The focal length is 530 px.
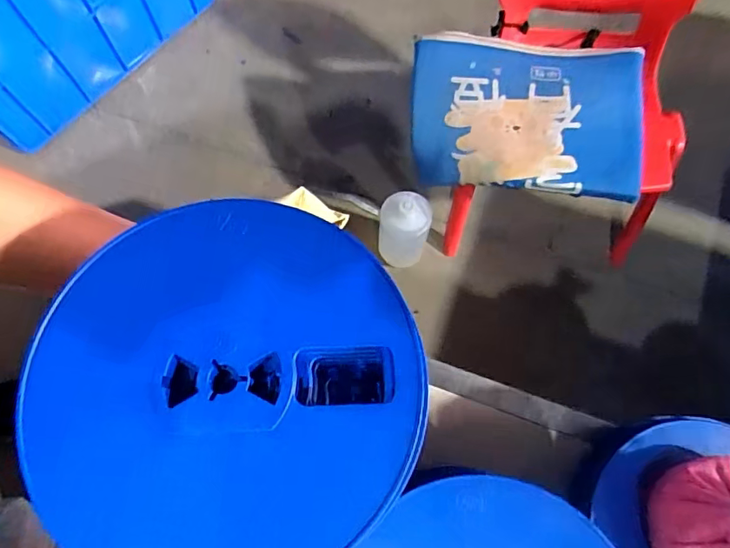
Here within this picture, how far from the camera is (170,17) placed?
116.2 centimetres

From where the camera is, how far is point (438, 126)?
32.58 inches

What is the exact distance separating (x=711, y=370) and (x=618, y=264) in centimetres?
22.7

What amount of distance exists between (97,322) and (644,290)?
96.1 cm

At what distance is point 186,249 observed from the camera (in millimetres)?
263

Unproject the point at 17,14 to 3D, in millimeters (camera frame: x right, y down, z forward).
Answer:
(-605, -452, 921)

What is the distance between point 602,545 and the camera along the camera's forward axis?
11.42 inches

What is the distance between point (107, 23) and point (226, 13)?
264mm

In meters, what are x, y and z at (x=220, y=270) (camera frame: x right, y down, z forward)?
(-0.071, -0.002, 0.260)

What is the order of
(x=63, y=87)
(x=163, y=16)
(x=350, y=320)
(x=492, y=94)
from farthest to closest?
(x=163, y=16), (x=63, y=87), (x=492, y=94), (x=350, y=320)

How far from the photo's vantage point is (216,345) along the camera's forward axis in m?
0.245

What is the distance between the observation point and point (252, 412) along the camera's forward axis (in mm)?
235

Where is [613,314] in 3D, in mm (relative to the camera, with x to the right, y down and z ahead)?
(445, 72, 944)

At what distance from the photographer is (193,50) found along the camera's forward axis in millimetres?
1183

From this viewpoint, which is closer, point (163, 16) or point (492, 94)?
point (492, 94)

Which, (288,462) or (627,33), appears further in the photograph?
(627,33)

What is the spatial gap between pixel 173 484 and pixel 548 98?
2.542ft

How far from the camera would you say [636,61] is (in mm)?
792

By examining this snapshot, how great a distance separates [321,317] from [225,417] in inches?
2.41

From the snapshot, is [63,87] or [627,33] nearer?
[627,33]

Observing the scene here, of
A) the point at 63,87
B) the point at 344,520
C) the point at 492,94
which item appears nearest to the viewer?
the point at 344,520

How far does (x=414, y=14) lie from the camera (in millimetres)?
1189

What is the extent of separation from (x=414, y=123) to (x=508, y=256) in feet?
1.075
